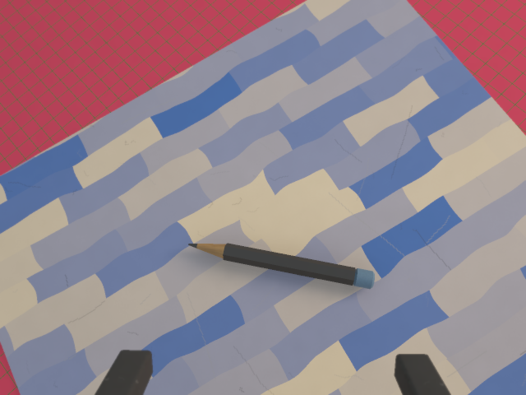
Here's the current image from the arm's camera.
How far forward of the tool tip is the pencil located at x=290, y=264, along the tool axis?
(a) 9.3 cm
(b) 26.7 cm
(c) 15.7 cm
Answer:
(a)
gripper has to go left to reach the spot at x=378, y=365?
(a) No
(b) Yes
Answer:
(a)
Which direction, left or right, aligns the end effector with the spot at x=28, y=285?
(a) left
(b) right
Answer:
(a)
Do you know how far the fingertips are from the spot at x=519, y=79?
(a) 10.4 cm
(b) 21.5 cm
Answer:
(b)
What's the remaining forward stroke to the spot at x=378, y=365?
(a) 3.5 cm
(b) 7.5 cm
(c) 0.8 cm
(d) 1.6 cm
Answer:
(b)
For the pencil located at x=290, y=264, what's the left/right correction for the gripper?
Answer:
0.9 cm to the right
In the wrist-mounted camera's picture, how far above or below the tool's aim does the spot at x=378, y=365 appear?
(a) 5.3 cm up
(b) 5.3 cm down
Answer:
(b)
